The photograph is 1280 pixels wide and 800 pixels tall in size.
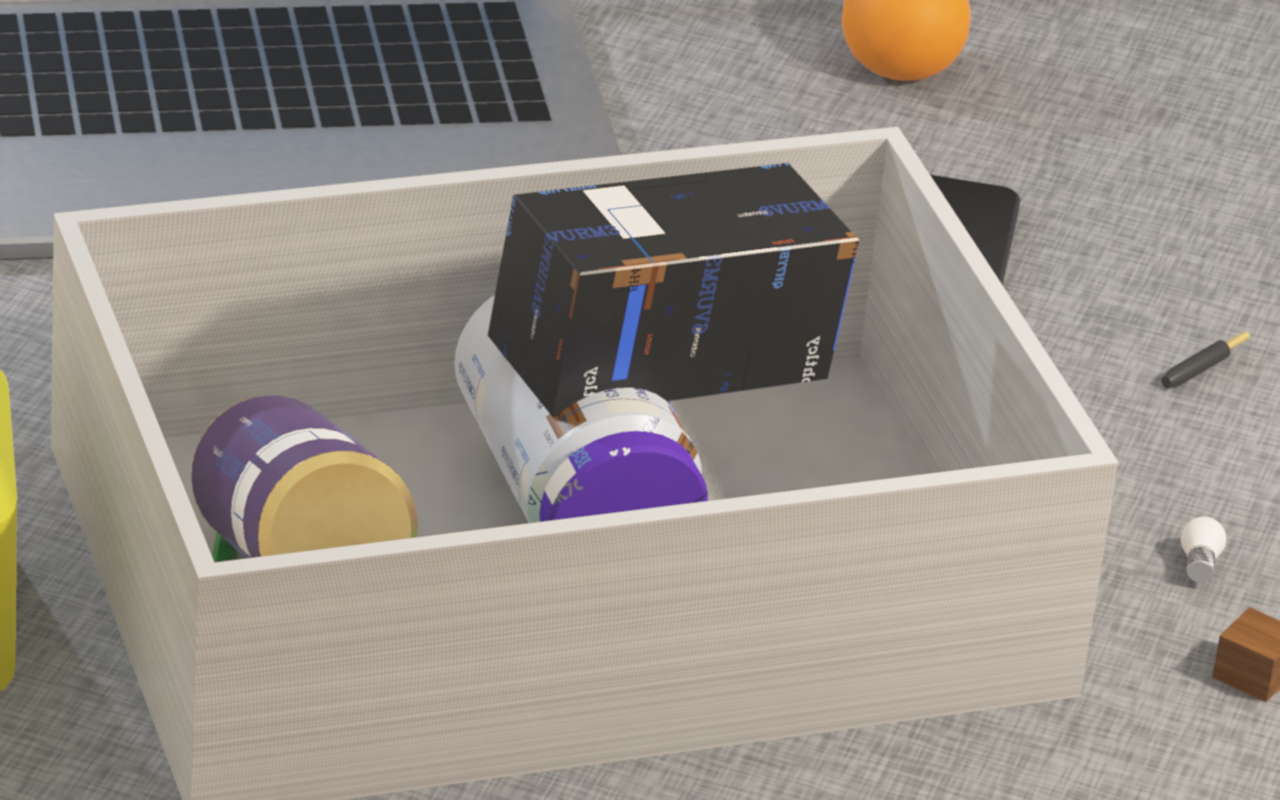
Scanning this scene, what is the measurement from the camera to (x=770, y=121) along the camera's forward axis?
2.45 m

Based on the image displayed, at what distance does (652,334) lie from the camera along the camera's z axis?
81.95 inches

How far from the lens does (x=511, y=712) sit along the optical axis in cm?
200.2

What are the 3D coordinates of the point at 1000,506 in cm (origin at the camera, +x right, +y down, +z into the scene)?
(14.5, 4.3, 201.9)

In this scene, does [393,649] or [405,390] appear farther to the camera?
[405,390]

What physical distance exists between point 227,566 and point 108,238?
0.813ft

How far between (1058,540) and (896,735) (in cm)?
10.6

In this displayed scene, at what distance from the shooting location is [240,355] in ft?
7.14

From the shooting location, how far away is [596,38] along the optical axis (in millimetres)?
2503

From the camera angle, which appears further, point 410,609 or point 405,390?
point 405,390

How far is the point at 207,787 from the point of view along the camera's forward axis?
1.98 meters

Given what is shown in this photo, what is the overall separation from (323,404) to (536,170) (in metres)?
0.14

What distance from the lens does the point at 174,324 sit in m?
2.16

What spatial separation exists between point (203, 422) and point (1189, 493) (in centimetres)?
43.5

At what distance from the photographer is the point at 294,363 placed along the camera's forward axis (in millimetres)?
2188

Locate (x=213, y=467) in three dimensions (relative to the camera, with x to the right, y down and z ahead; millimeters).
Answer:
(-176, 28, 2072)

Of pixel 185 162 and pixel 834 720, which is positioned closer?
pixel 834 720

